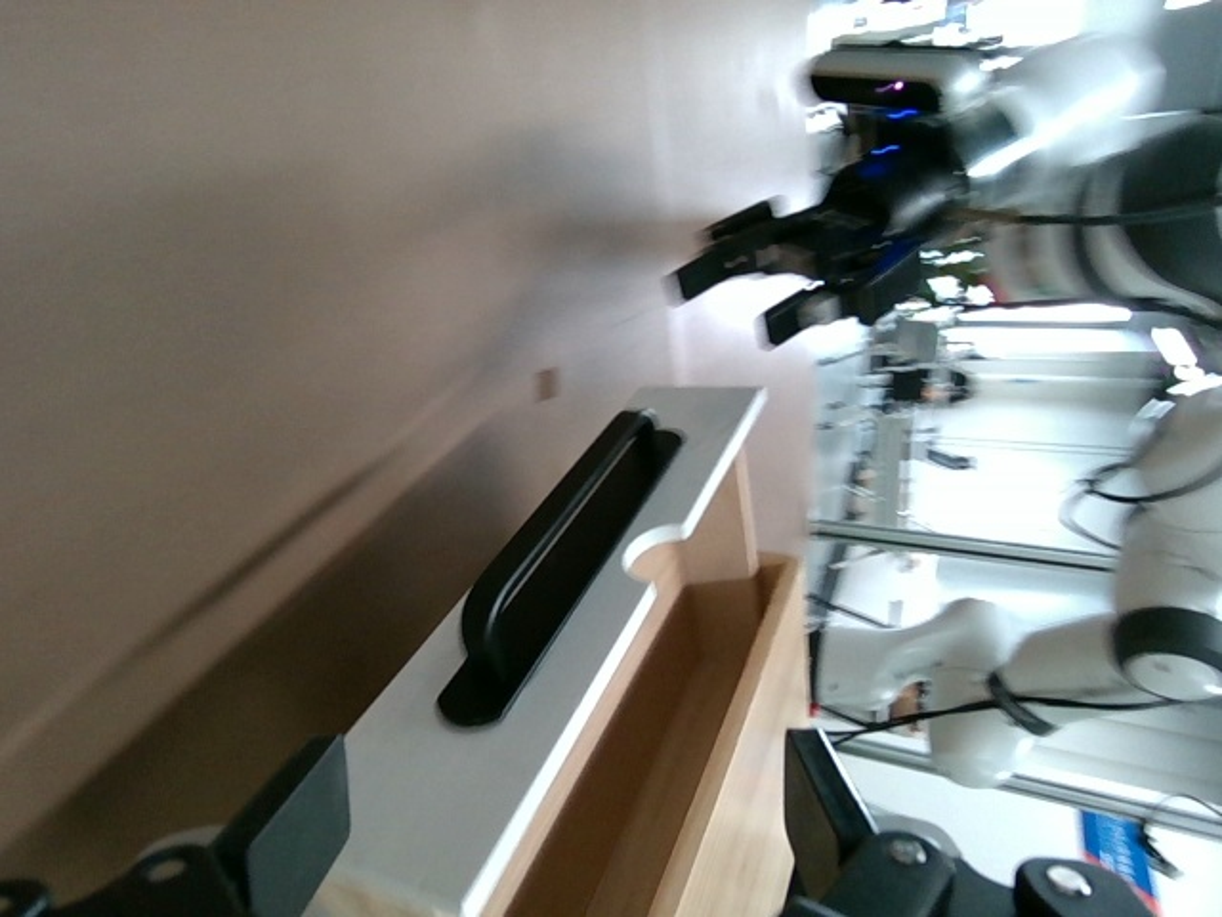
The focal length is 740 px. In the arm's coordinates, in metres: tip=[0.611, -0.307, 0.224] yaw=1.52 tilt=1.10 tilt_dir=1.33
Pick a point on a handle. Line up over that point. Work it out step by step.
Handle: at (545, 574)
Spot straight below the gripper: (27, 576)
Gap right in the image ≈ 0.114 m
Gap up in the image ≈ -0.017 m
Image right, in the arm's axes = (cos(yaw), sin(yaw)) = (cos(1.52), sin(1.52)) = (0.051, 0.999)
Image up, in the arm's axes = (-sin(yaw), cos(yaw)) = (-0.999, 0.051)
Move = gap right · image right + gap up · image up = 0.114 · (0.051, 0.999) + (-0.017) · (-0.999, 0.051) = (0.023, 0.113) m
Goal = tip + move = (0.611, -0.307) + (0.023, 0.113) = (0.634, -0.194) m
Distance to move = √(0.023² + 0.113²) = 0.115 m
Lined up already (within 0.02 m)? 0.115 ≥ 0.02, so no
